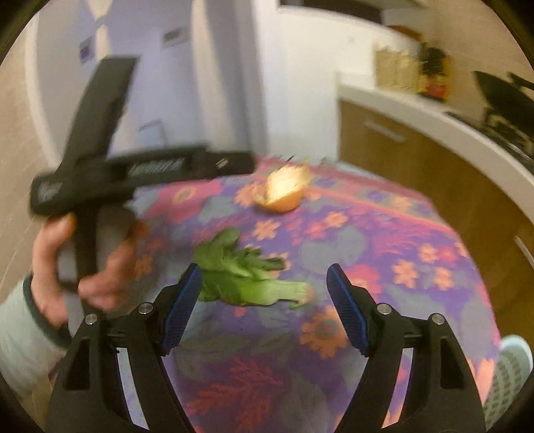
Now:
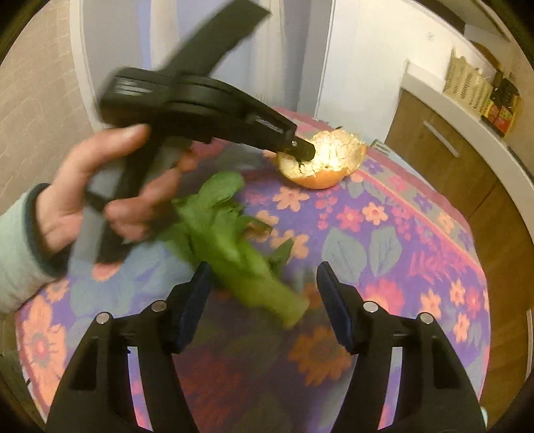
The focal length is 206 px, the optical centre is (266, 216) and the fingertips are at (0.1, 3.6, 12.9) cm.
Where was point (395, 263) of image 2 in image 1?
[362, 250]
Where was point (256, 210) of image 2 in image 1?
[244, 245]
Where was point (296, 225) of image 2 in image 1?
[276, 248]
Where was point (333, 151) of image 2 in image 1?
[287, 184]
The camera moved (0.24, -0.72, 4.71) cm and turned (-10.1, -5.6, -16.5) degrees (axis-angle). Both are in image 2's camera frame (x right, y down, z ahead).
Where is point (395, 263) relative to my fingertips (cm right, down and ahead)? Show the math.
Same point in image 1: (362, 250)
Lens distortion: too large to triangulate
Depth: about 14.2 cm
Right of the camera: about 10.6 cm
Down from the camera: about 3.9 cm
From the fingertips = (right, down, depth) - fingertips = (10.6, 3.9, 14.2) - (0.1, 3.6, 12.9) = (10.5, 0.3, 1.3) cm
Between the fingers? no
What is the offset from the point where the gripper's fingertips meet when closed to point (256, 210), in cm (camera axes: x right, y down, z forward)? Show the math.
Same point in image 1: (244, 245)
Lens distortion: small
Corrected for the turn = (244, 245) rotated by (10.1, 5.6, 16.5) degrees = (262, 204)
Parallax in x = 262 - 256 = 6 px, too small to triangulate
Depth: about 17.6 cm
Right of the camera = (x - centre x) * depth / focal length = (256 - 266) * 17.6 / 206 = -0.9 cm
Down from the camera = (y - centre y) * depth / focal length = (210 - 216) * 17.6 / 206 = -0.5 cm
From the fingertips = (right, down, depth) - fingertips = (-0.9, -0.5, 17.6) - (0.1, 3.6, 12.9) = (-1.0, -4.1, 4.7) cm
Between the fingers? no
